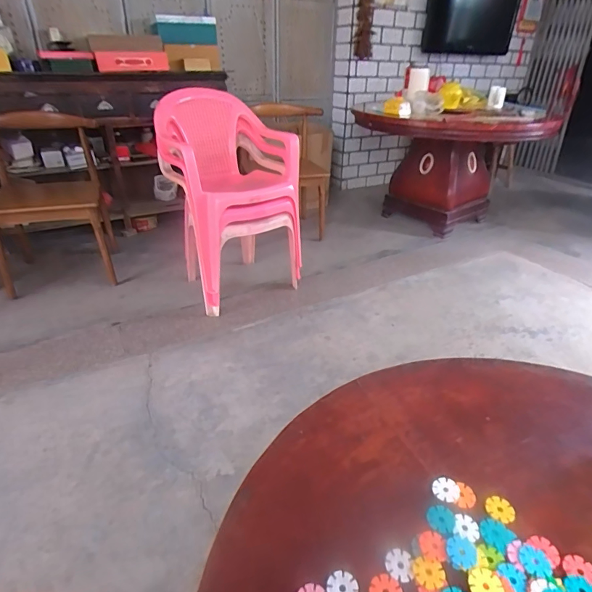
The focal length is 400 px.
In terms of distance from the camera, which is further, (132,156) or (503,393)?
(132,156)

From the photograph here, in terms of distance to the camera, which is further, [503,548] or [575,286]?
[575,286]

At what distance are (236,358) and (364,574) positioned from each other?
1111mm

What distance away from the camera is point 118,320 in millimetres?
1630

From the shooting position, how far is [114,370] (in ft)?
4.532

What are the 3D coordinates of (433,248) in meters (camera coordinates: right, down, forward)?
(0.755, -0.261, 2.211)

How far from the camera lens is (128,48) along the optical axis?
190.2 centimetres

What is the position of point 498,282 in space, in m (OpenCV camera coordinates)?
(0.963, -0.064, 1.918)

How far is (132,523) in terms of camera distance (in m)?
0.974

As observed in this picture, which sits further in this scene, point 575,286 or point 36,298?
point 575,286

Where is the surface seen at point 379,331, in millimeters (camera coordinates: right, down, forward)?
(330, 140, 1601)

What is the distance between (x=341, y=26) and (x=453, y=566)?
2.777 metres

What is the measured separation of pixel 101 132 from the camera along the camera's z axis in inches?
84.54

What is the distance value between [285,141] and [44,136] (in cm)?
122.8

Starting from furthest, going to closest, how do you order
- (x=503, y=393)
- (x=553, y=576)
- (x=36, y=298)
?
(x=36, y=298)
(x=503, y=393)
(x=553, y=576)

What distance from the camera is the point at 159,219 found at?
2.329 meters

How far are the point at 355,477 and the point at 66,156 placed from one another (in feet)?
6.736

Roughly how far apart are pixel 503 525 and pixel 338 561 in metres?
0.194

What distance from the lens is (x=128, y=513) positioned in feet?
3.249

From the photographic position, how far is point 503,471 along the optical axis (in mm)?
519

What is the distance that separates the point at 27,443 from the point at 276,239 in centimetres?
143.5

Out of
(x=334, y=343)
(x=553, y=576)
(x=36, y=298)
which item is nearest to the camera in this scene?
(x=553, y=576)

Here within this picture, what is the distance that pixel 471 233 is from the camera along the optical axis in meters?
2.335
